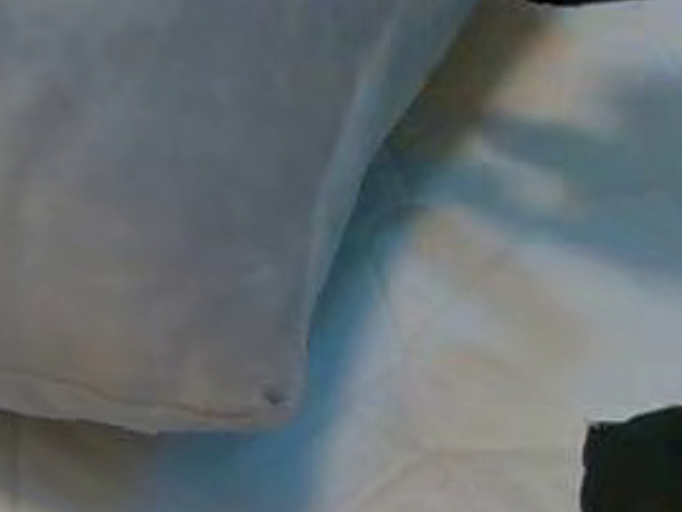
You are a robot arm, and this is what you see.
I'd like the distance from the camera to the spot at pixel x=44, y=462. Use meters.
Looks like 0.306 meters.
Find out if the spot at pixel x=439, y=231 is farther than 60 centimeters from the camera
No
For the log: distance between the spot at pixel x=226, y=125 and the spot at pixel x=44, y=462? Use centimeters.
13.5 centimeters or so.
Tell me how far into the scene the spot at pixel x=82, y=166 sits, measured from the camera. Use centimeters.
Approximately 22.9 centimeters.
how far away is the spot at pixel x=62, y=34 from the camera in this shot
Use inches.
Estimated at 9.4 inches.
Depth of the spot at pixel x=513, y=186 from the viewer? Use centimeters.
Around 40.2 centimeters.
